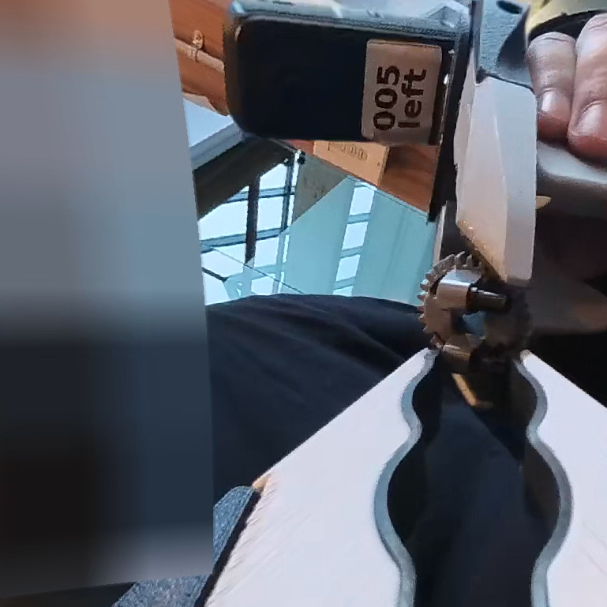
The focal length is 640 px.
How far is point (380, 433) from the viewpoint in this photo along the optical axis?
0.345ft

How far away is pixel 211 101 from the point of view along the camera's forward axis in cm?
115.7

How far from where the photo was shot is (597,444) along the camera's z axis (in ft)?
0.305

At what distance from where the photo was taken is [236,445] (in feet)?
1.134

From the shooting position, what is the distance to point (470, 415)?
0.357m

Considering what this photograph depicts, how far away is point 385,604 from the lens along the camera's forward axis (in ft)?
0.232
